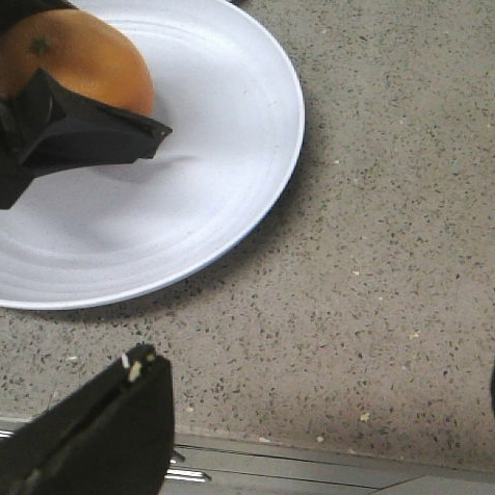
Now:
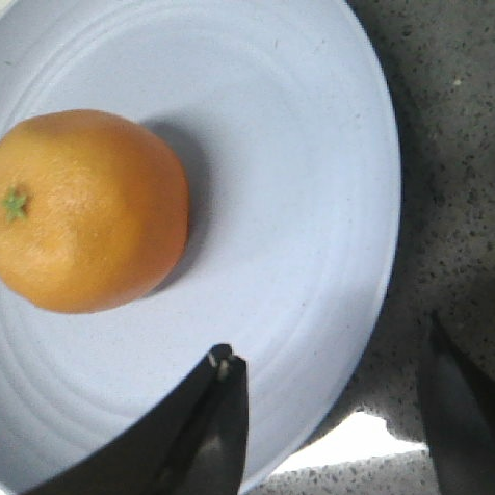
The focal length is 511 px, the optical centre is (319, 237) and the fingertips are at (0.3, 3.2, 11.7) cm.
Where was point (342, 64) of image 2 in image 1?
[281, 116]
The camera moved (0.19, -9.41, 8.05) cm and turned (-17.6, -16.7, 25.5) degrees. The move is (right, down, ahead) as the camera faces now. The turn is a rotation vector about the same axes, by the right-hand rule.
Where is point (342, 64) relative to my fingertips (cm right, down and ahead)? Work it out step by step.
Match in image 1: (281, 116)
Lens distortion: small
Without the rotation = (281, 116) rotated by (17.6, 16.7, -25.5) degrees = (339, -67)
Disparity in y = -67 - 64 = -131 px
Pixels from centre = -67 - 237 = -304 px
Depth = (focal length * move down - pixels from centre * move ahead) / disparity = (511 * (-9.41) - (-304) * 8.05) / (-131) = (-4808.51 - (-2447.2)) / (-131) = -2361.31 / (-131) = 18.0 cm
Right of the camera = (x - centre x) * depth / focal length = (342 - 319) * 18.0 / 511 = 0.8 cm
Down from the camera = (y - centre y) * depth / focal length = (64 - 237) * 18.0 / 511 = -6.1 cm
From the fingertips = (right, down, depth) - fingertips = (0.8, -6.1, 18.0) - (0.3, 3.2, 11.7) = (0.5, -9.3, 6.3) cm
Between the fingers? no
